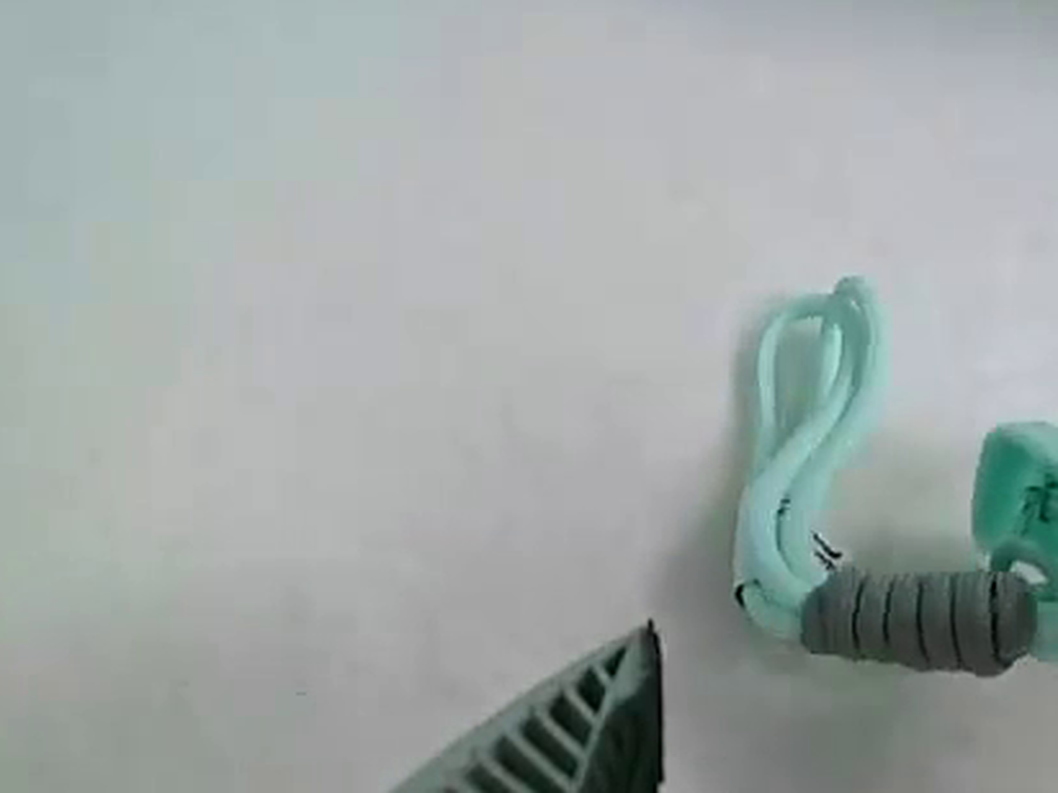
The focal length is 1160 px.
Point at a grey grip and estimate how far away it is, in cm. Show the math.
Position in the image: (930, 621)
Edge pixels: (801, 616), (1035, 624)
Apparent span = √((1035 - 801)² + (624 - 616)²) = 234 px
Physical span ≈ 3.7 cm
Distance from the camera = focal length × physical span / apparent span = 1160 × 3.7 / 234 = 18.3 cm
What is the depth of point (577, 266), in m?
0.23
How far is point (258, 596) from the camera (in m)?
0.20
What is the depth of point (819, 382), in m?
0.22
